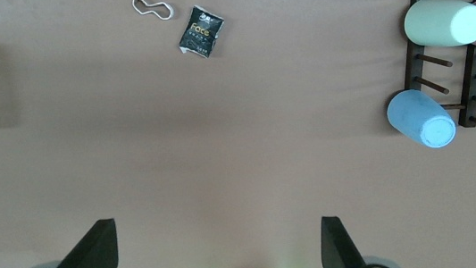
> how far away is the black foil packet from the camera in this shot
58.2 centimeters
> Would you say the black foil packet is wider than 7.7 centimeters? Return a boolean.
False
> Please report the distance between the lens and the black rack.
60.8 centimeters
